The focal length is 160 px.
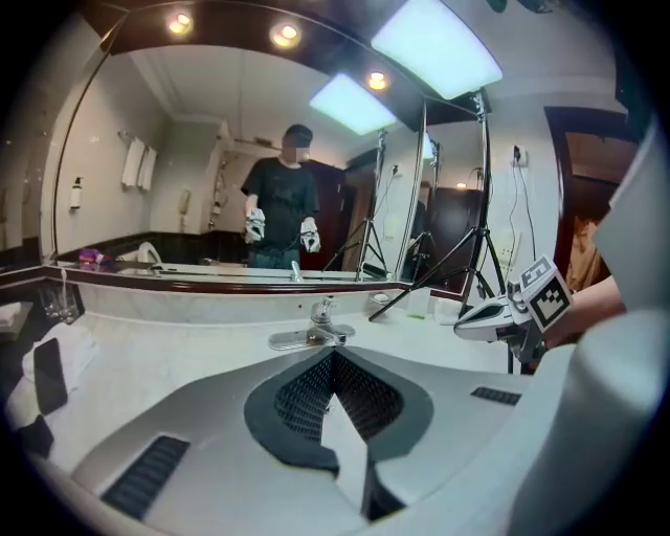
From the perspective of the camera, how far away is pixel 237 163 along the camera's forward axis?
1.594 metres

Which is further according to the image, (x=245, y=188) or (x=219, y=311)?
(x=245, y=188)

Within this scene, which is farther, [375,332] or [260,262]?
[260,262]

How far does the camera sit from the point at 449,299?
2.097 ft

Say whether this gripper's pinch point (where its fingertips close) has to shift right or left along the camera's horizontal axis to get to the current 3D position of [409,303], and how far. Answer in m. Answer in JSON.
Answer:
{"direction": "right", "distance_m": 0.346}

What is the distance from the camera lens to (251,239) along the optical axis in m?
0.750

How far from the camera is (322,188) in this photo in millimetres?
1742

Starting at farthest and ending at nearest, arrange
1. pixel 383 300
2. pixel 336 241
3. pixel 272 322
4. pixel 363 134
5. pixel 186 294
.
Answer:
1. pixel 336 241
2. pixel 363 134
3. pixel 383 300
4. pixel 272 322
5. pixel 186 294

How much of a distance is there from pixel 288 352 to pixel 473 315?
1.350ft

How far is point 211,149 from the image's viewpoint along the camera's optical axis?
1.162m

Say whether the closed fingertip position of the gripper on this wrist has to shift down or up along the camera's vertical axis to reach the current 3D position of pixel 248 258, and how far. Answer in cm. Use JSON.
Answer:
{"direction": "up", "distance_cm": 10.8}

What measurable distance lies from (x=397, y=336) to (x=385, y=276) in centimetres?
59.1

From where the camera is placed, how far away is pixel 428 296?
0.651 meters

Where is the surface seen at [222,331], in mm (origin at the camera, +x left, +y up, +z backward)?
(298, -178, -362)

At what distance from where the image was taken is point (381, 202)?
1.127 metres

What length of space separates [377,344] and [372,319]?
0.449 feet

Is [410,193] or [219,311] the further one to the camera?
[410,193]

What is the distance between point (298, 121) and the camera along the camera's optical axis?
1.315 m

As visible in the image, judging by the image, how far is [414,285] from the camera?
50.4cm

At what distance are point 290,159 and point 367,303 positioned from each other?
1.013m

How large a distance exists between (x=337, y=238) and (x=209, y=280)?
1762mm

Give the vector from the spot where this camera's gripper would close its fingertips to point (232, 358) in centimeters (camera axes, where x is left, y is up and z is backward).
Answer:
(23.2, -15.6, -18.3)

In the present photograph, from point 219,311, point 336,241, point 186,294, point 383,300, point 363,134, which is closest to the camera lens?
point 186,294

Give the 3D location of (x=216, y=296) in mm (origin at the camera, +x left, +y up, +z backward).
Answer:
(307, -82, -360)

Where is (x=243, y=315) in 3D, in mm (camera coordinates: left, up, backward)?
(255, -143, -410)

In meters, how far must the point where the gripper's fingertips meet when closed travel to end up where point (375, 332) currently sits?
0.461

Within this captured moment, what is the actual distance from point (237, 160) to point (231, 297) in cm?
205.8
